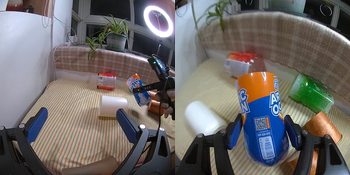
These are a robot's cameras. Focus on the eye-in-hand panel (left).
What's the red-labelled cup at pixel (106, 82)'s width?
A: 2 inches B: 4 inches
B
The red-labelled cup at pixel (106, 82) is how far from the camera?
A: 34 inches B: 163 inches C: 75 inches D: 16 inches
D
